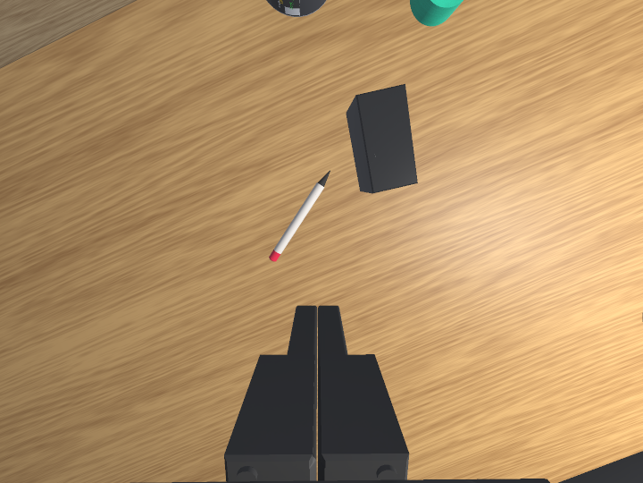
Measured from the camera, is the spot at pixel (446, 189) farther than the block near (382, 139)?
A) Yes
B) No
A)
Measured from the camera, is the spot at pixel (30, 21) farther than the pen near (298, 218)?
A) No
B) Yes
B)
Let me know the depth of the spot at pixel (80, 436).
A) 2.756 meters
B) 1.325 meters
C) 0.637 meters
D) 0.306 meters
D)
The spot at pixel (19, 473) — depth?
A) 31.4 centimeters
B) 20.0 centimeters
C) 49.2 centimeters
A)
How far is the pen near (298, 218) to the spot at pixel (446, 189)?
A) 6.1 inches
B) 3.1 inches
A)
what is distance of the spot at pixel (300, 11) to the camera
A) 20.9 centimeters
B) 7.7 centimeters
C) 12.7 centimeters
A)
